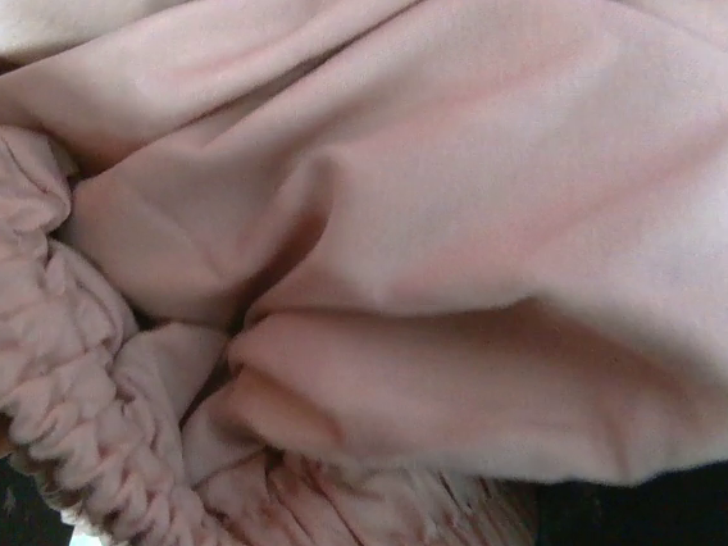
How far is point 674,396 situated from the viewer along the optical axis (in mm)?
76

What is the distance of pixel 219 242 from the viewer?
8.9 centimetres

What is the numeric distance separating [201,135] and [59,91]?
0.93 inches

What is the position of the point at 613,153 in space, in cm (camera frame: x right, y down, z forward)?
(3.4, -1.6, 7.8)

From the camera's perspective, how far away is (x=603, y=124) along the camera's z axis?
0.079 metres

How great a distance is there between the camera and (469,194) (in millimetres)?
79

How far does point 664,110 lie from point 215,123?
65 mm

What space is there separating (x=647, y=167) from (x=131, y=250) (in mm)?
77

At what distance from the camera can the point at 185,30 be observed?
82 mm

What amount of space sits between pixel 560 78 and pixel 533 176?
0.56 inches

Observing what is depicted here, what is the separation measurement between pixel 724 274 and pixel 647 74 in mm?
28

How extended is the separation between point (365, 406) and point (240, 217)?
36 millimetres

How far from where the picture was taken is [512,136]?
79 millimetres

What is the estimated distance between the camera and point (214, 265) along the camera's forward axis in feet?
0.293

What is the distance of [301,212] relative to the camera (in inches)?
3.33

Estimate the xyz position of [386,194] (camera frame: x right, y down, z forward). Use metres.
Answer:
(0.003, -0.011, 0.079)

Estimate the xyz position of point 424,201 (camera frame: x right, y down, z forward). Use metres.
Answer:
(0.008, -0.010, 0.079)

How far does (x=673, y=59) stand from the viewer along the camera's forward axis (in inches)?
3.08
